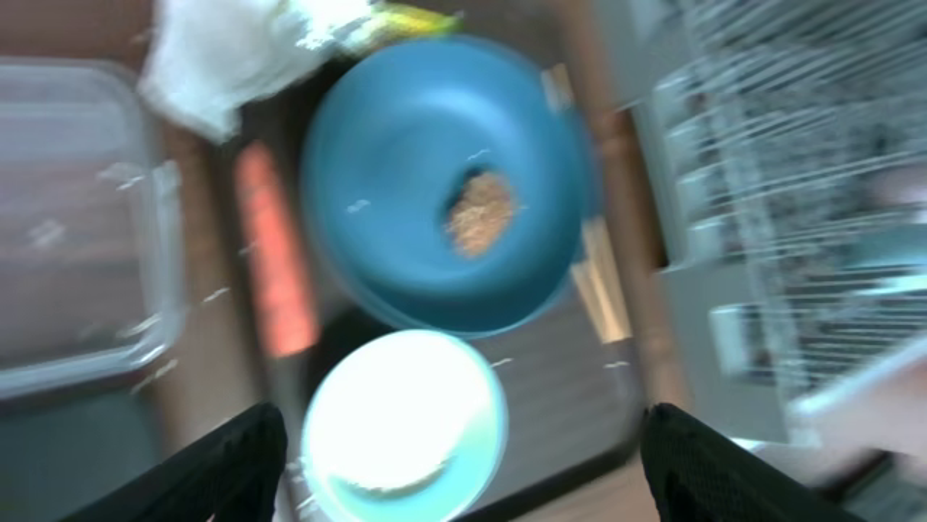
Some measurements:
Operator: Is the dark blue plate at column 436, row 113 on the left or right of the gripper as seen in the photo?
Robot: Left
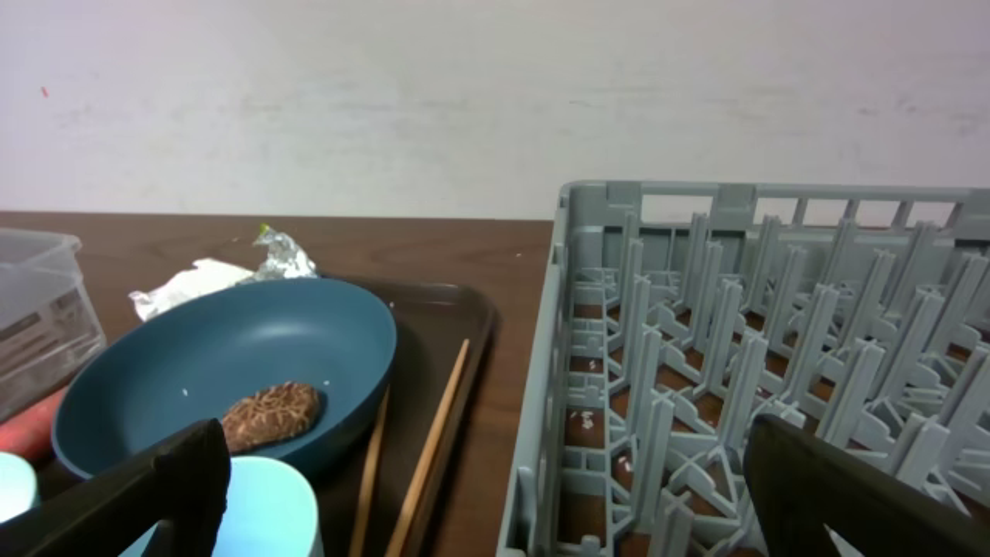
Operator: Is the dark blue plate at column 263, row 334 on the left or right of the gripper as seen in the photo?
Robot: Left
